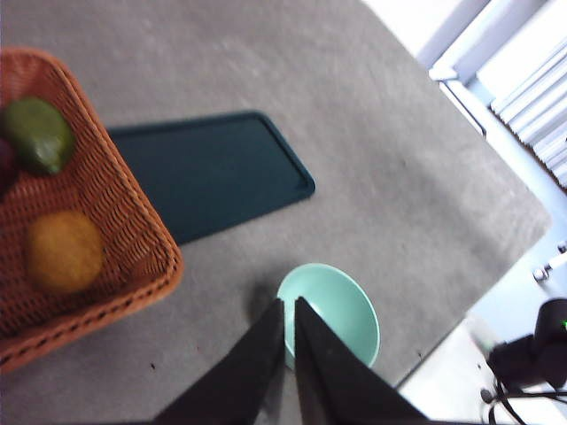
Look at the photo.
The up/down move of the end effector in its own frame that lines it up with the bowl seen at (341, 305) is 18.4 centimeters down.
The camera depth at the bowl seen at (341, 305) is 45.0 centimeters.
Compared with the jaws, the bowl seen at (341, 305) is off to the right.
